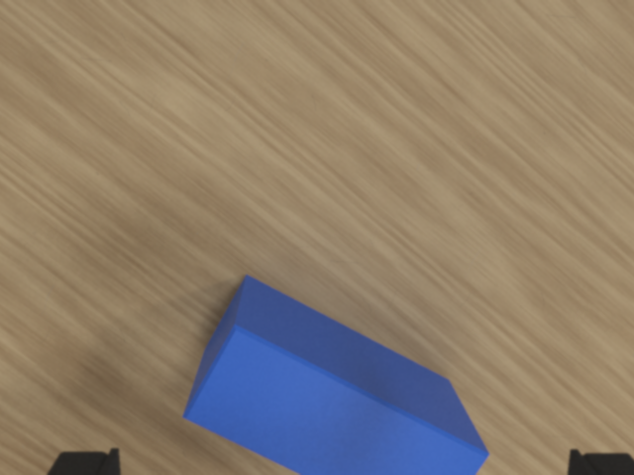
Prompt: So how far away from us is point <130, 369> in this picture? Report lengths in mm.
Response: 322

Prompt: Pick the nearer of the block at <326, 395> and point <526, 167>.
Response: block at <326, 395>

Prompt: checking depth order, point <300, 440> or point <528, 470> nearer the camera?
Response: point <300, 440>

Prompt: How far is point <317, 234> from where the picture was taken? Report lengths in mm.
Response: 309

